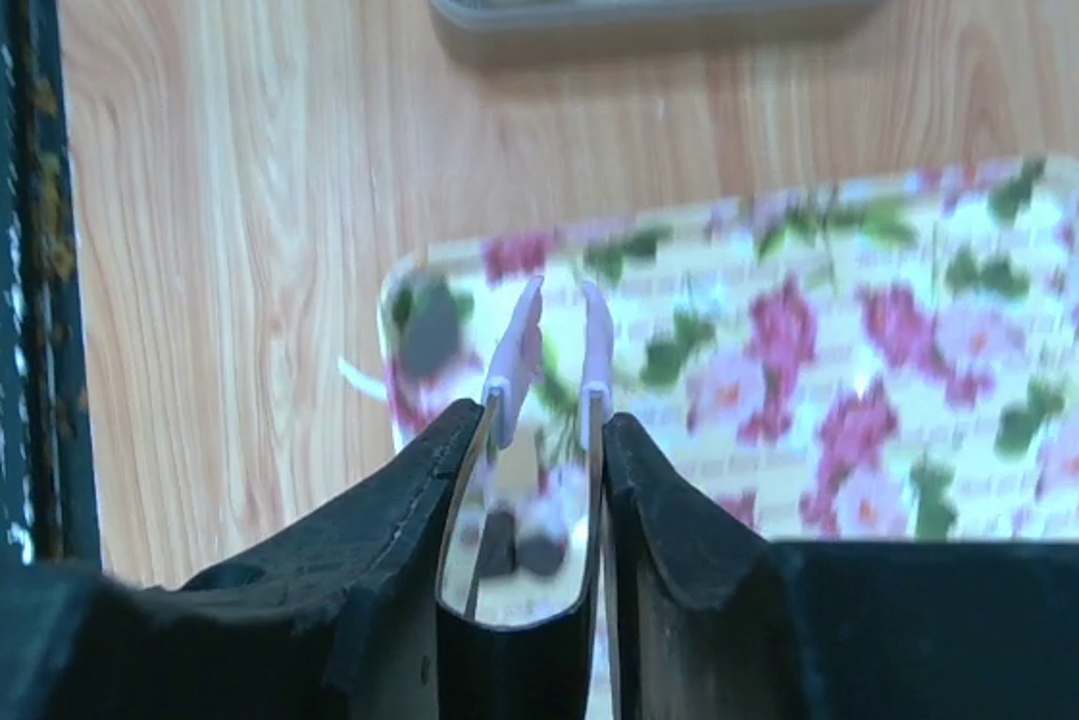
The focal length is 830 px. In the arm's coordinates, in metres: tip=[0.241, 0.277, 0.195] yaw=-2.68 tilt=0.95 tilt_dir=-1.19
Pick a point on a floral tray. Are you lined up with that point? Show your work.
Floral tray: at (879, 359)
Going straight down, the gripper lands at: (515, 400)
Gap right in the picture ≈ 0.148 m
Gap up in the picture ≈ 0.015 m
Picture right, in the arm's axes = (cos(yaw), sin(yaw)) = (cos(-2.68), sin(-2.68)) = (-0.895, -0.445)
Picture up, in the arm's axes = (-sin(yaw), cos(yaw)) = (0.445, -0.895)
Move = gap right · picture right + gap up · picture up = 0.148 · (-0.895, -0.445) + 0.015 · (0.445, -0.895) = (-0.126, -0.079) m
New position = tip + move = (0.241, 0.277) + (-0.126, -0.079) = (0.115, 0.198) m
Distance to move = √((-0.126)² + (-0.079)²) = 0.149 m
Lined up (within 0.02 m)? 0.149 ≥ 0.02, so no
